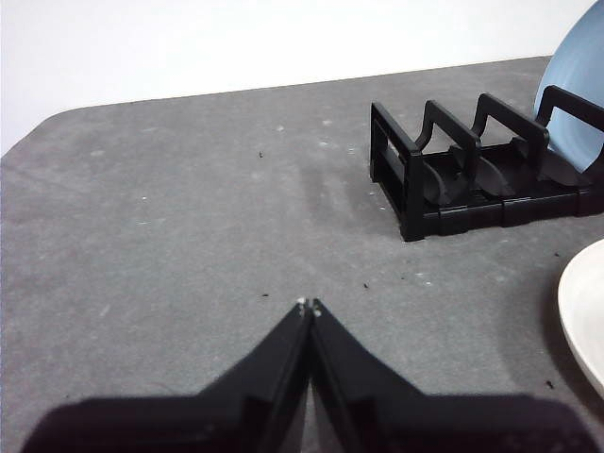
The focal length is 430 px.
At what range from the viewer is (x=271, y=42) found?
0.697 m

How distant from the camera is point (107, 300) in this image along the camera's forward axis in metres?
0.315

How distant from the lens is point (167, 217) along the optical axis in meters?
0.404

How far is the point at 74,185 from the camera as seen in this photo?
18.66 inches

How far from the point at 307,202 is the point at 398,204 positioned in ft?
0.292

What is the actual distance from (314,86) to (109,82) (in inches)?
13.03

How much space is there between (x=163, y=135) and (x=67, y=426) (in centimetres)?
57.4

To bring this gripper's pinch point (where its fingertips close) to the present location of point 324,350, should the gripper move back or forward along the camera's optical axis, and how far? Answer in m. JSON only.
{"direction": "back", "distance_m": 0.036}

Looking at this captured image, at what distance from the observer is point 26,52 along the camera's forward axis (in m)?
0.655

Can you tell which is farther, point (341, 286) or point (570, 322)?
point (341, 286)

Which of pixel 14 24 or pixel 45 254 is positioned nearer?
pixel 45 254

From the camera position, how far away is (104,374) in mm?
261

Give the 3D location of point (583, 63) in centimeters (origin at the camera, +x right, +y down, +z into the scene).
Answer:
(26.6, -15.9, 41.6)

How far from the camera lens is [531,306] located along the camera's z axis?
0.925ft

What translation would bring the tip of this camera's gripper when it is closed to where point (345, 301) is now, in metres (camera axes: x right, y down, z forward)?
(0.025, 0.025, 0.165)

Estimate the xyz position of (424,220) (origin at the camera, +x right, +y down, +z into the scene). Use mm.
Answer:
(92, -5, 342)

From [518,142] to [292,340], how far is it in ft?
1.309

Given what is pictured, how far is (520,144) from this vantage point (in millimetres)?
415

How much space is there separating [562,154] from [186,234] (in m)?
0.365

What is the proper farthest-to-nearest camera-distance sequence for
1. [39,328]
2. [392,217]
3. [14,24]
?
[14,24], [392,217], [39,328]

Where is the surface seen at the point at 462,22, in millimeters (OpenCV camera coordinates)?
(256, -342, 719)

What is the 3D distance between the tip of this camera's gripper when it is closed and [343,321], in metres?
0.156

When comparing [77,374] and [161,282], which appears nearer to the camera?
[77,374]

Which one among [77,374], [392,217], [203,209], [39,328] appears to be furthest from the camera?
[203,209]

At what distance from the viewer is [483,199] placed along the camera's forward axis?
0.357 m

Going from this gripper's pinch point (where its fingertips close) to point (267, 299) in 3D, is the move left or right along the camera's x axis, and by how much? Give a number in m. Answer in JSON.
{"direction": "left", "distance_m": 0.030}

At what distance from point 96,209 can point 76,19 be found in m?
0.392
